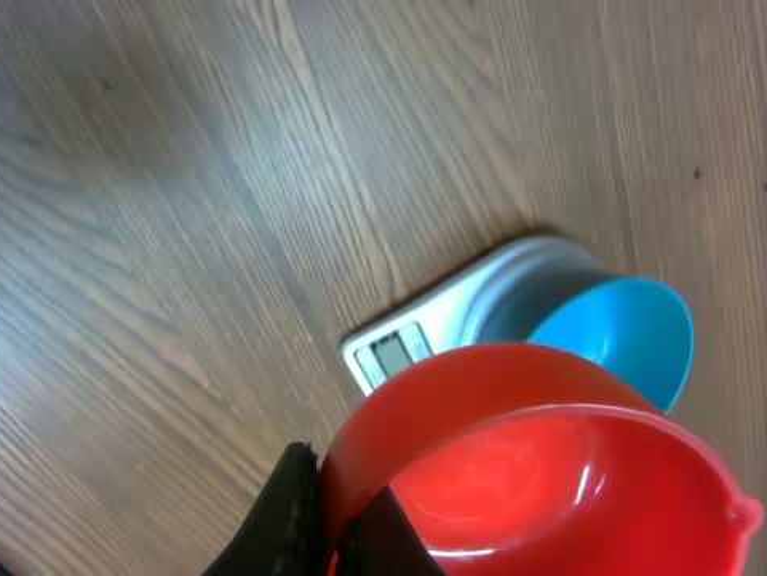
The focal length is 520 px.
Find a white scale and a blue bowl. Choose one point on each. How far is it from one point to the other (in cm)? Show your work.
White scale: at (486, 306), depth: about 38.3 cm
Blue bowl: at (620, 325), depth: about 41.1 cm
Offset across the image: about 11.7 cm
Depth offset = 41.1 - 38.3 = 2.8 cm
Total distance = sqrt(offset across the image^2 + depth offset^2) = sqrt(11.7^2 + 2.8^2) = 12.0 cm
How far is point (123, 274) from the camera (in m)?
0.33
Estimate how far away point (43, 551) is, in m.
0.39
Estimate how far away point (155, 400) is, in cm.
37.4
